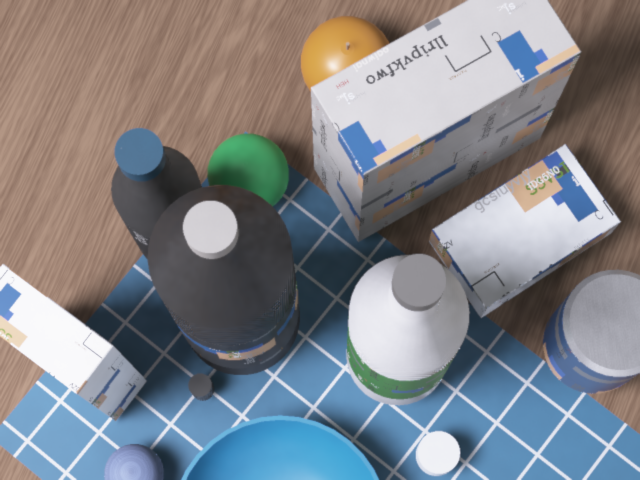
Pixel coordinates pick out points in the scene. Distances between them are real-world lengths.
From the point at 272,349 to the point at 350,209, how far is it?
11.9 cm

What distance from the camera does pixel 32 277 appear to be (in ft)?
3.856

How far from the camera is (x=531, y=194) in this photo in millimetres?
1143

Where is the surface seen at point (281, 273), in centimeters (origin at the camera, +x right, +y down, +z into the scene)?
(-2.3, 2.0, 93.0)

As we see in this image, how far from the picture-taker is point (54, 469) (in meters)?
1.145

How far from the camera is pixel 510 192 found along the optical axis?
114.3 centimetres

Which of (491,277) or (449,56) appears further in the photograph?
(491,277)

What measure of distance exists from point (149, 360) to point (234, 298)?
266 millimetres

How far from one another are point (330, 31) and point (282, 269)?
0.283 metres

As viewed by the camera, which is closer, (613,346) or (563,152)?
(613,346)

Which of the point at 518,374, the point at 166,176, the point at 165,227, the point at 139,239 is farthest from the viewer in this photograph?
the point at 518,374

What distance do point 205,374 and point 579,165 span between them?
319 millimetres

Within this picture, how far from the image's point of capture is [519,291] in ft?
3.799

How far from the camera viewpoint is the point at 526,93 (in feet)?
3.349

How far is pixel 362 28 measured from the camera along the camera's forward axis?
3.782ft

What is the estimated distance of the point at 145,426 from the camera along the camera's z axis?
1.151m

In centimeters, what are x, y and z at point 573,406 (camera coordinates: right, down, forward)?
(18.8, 12.4, 115.1)
